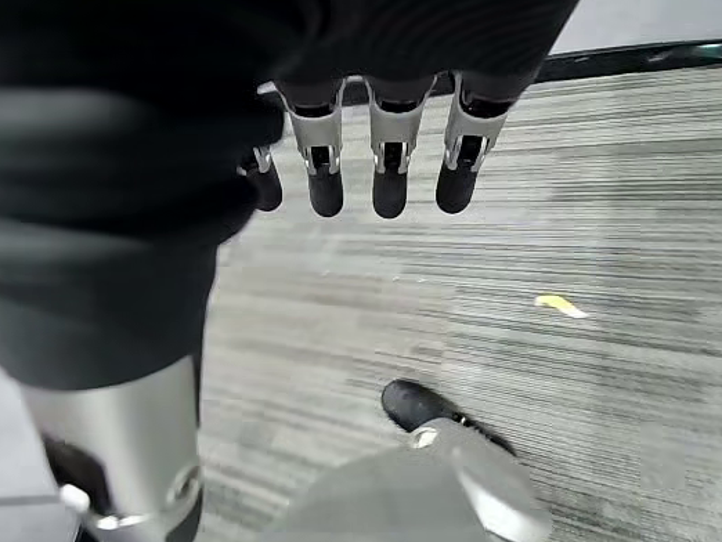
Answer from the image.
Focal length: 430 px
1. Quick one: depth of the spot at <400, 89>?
12.8 centimetres
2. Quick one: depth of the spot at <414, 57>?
7.8 centimetres
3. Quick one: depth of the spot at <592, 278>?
63.1 centimetres
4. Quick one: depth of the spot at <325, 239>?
82.9 centimetres
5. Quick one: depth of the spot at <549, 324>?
62.6 centimetres
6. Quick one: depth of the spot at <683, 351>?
55.7 centimetres
